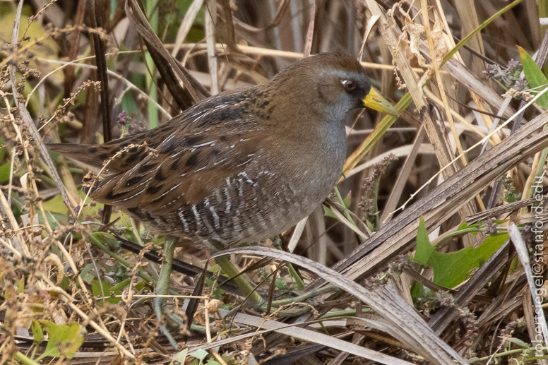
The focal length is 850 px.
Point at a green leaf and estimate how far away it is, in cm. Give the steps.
Location: (462, 261)
Opposite edges: (433, 277), (507, 237)
Apparent size = √((507 − 433)² + (277 − 237)²) = 84 px
Physical size ≈ 4.3 cm
Depth = focal length × physical size / apparent size = 850 × 4.3 / 84 = 43.5 cm
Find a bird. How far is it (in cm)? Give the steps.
Location: (235, 157)
Opposite edges: (94, 200), (379, 95)
Apparent size = √((379 − 94)² + (200 − 95)²) = 304 px
Physical size ≈ 17.4 cm
Depth = focal length × physical size / apparent size = 850 × 17.4 / 304 = 48.7 cm
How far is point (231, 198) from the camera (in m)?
0.464
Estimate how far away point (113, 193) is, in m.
0.489
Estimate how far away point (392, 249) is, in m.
0.423
